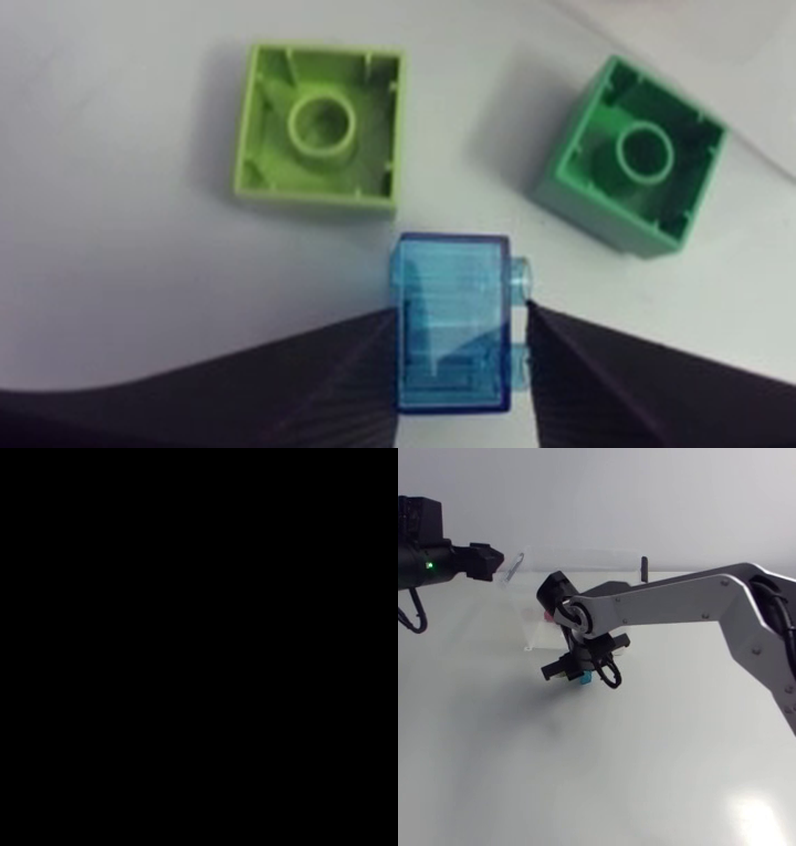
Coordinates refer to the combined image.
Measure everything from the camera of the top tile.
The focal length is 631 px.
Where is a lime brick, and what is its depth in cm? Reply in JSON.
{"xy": [319, 126], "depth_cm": 12.5}
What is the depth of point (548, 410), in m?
0.088
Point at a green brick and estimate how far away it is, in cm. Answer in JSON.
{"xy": [631, 156], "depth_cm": 13.5}
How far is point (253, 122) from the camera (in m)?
0.116
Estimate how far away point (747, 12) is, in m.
0.170
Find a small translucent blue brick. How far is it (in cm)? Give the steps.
Pixel: (457, 305)
Edges: (457, 236), (457, 413)
Apparent size = 413 - 236 = 177 px
Physical size ≈ 3.1 cm
Distance = focal length × physical size / apparent size = 631 × 3.1 / 177 = 11.1 cm
